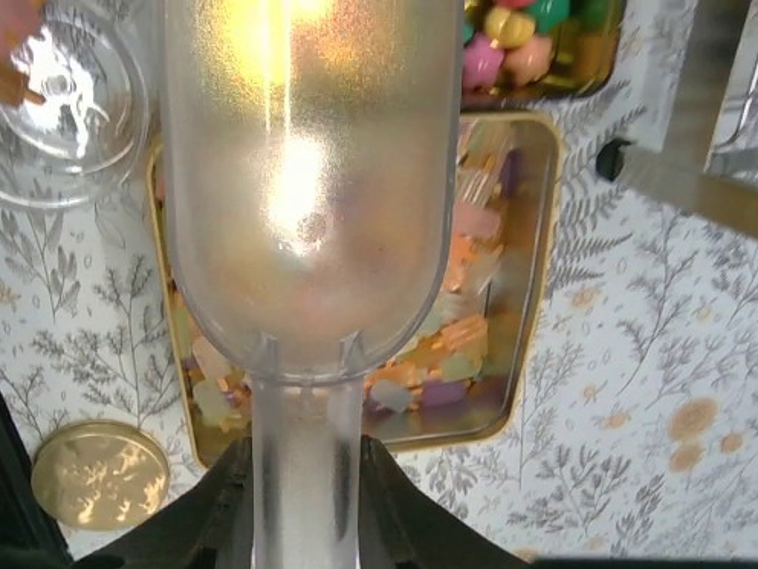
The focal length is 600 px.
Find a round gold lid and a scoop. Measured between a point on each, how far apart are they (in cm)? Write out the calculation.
Round gold lid: pixel (98, 470), depth ≈ 37.0 cm
Scoop: pixel (309, 110), depth ≈ 10.7 cm
Offset across the image ≈ 17.0 cm
Depth offset = 37.0 − 10.7 = 26.3 cm
Straight-line distance = √(offset across the image² + depth offset²) = √(17.0² + 26.3²) = 31.3 cm
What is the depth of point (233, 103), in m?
0.11
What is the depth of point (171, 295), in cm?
30.7
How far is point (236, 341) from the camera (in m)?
0.12
